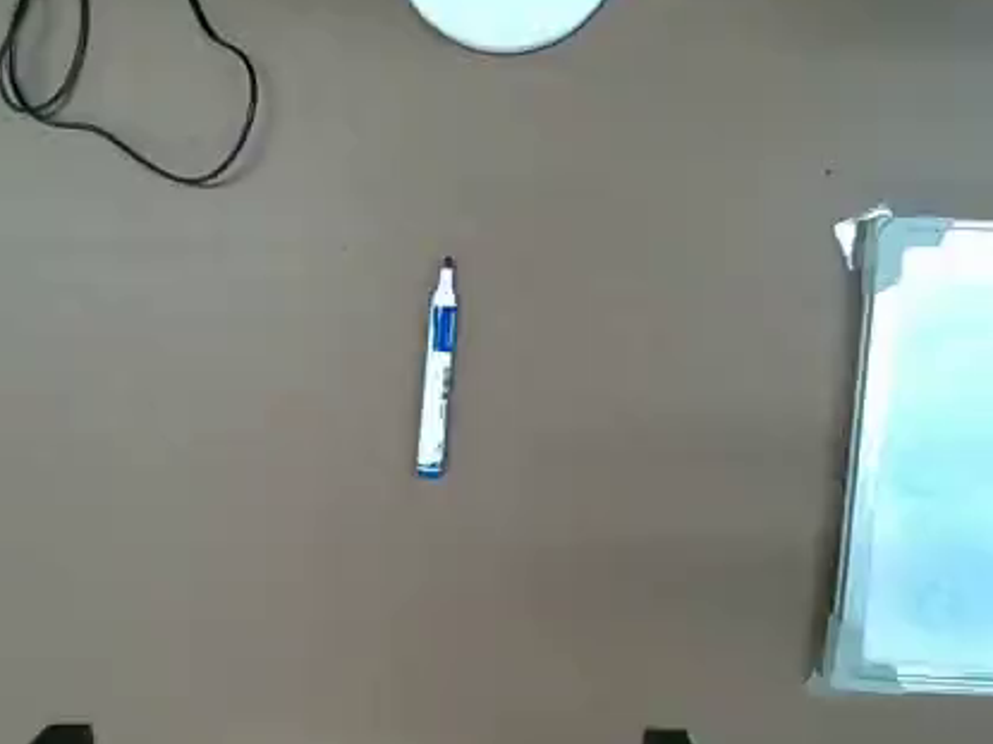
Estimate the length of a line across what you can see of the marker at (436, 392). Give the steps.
Physical span ~ 13.9 cm
Edges: (429, 477), (448, 256)
Apparent span = sqrt((448 - 429)**2 + (477 - 256)**2) = 222 px
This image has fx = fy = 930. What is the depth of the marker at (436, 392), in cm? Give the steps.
Distance = focal length * physical span / apparent span = 930 * 13.9 / 222 = 58.2 cm
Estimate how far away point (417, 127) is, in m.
0.570
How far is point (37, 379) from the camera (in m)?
0.600
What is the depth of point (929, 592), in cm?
58.0
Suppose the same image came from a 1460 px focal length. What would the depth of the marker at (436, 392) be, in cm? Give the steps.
Distance = focal length * physical span / apparent span = 1460 * 13.9 / 222 = 91.4 cm
